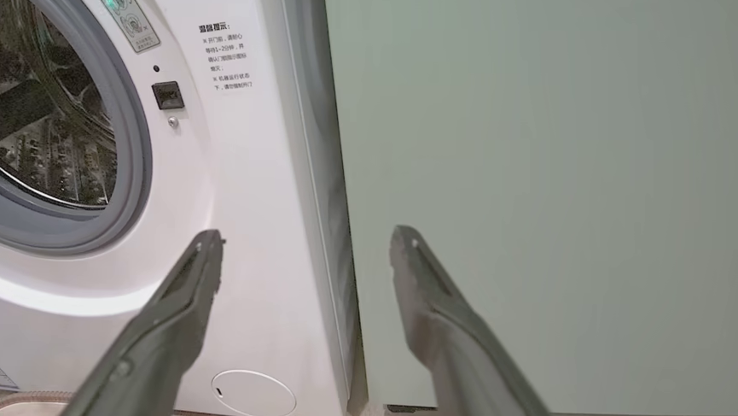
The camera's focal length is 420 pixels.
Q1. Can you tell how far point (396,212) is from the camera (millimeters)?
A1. It's 363 millimeters away.

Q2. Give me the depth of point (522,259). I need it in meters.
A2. Roughly 0.390 meters from the viewpoint.

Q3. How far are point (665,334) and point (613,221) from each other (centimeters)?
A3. Somewhere around 15.7 centimeters.

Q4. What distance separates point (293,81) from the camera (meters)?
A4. 0.303 meters from the camera.

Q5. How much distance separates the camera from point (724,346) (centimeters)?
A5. I'd say 44.9 centimeters.

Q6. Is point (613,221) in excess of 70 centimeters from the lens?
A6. Nope.

